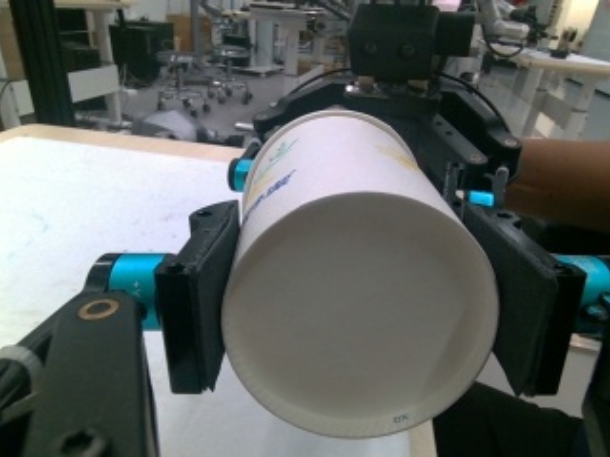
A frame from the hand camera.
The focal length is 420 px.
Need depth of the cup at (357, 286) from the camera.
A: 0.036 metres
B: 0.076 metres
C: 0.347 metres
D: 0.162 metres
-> B
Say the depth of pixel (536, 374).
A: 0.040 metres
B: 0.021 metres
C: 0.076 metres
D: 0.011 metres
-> C
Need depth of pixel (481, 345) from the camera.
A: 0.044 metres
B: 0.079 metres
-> B
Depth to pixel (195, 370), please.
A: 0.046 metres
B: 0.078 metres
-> B
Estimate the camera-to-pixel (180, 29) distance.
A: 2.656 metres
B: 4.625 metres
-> B
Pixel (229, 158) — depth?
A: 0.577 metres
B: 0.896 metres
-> A
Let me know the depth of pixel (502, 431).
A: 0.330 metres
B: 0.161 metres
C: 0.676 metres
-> A
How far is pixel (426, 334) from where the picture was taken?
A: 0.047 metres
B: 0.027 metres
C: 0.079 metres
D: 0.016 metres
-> C
